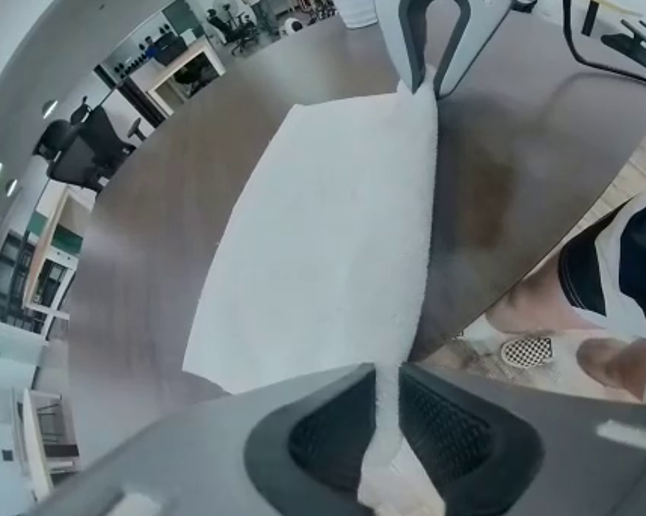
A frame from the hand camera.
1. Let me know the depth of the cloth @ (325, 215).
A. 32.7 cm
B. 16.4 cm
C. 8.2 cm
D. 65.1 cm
B
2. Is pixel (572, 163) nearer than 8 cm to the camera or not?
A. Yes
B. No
B
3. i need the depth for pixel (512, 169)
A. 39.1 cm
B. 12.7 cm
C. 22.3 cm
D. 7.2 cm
B
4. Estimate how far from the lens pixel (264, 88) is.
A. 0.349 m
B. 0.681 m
A
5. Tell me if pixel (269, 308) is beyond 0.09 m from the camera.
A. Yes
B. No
A
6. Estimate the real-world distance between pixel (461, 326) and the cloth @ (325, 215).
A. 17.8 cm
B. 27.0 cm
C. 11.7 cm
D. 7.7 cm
C
